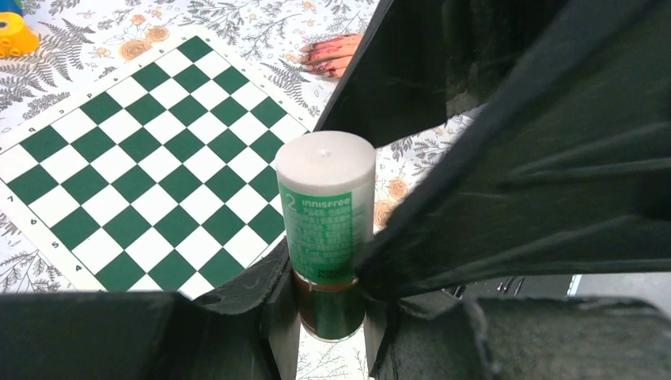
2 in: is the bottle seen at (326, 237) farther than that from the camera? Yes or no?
Yes.
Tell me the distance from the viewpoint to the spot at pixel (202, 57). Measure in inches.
19
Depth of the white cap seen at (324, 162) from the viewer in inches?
3
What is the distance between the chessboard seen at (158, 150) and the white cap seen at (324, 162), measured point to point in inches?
16
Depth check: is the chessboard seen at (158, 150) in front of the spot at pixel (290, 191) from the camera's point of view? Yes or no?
No.
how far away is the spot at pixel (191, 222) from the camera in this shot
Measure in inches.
15
